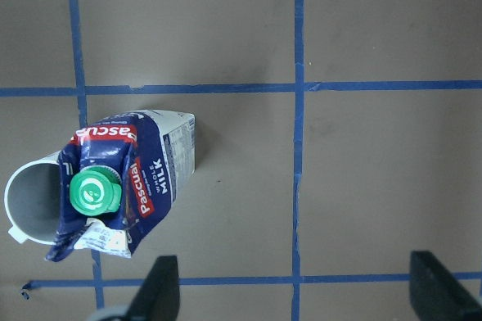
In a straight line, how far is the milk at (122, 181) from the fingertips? That's about 0.145 m.
